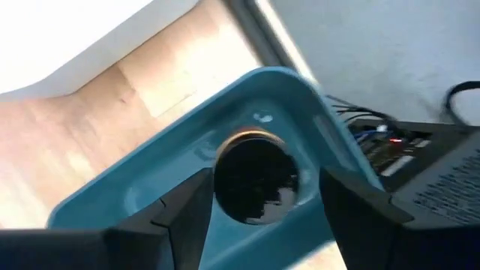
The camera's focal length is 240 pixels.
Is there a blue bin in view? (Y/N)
Y.

